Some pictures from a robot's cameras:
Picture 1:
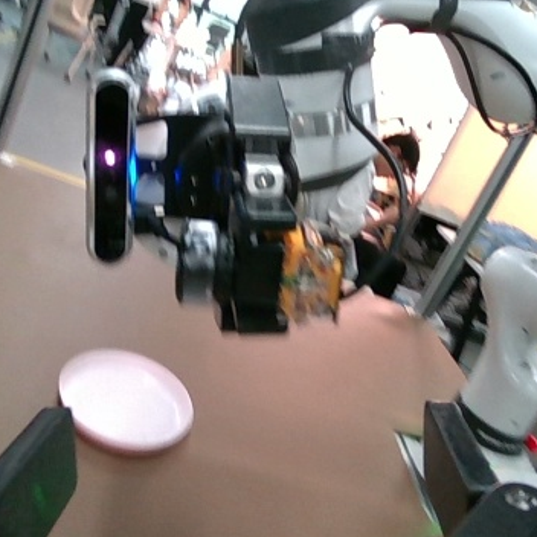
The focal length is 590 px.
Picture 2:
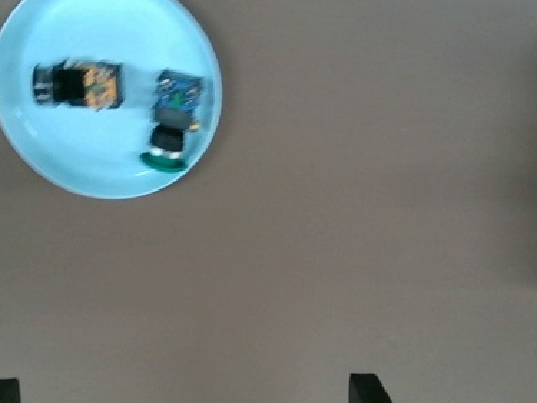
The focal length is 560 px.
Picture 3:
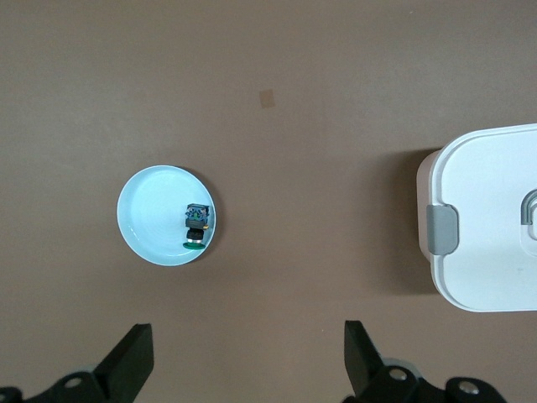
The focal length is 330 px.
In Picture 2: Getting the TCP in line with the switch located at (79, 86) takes 102 mm to the left and 108 mm up.
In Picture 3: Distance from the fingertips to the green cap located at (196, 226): 426 mm.
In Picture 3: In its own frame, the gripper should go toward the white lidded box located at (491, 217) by 287 mm to the right and 25 mm up.
